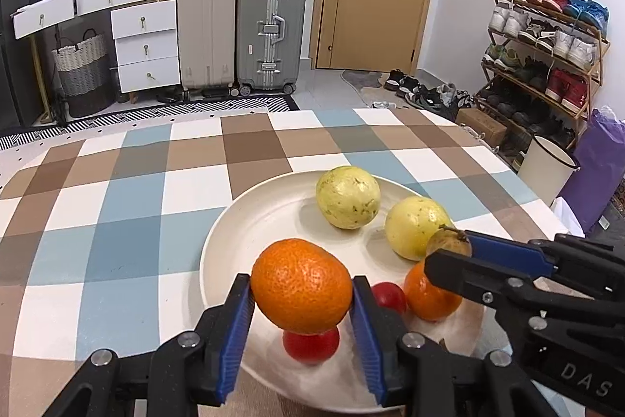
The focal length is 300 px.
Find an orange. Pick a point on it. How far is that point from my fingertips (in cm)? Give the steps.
Where the fingertips would meet: pixel (300, 283), depth ≈ 13.1 cm
Orange: pixel (301, 285), depth ≈ 10.8 cm
Ahead = object depth − fingertip depth = 10.8 − 13.1 = -2.3 cm
Right of the fingertips ≈ 0.0 cm
Down from the fingertips ≈ -0.6 cm
Distance = √(ahead² + right² + down²) = √((-2.3)² + 0.0² + (-0.6)²) = 2.4 cm
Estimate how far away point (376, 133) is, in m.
0.46
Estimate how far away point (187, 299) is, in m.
0.22
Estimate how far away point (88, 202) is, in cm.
28.8
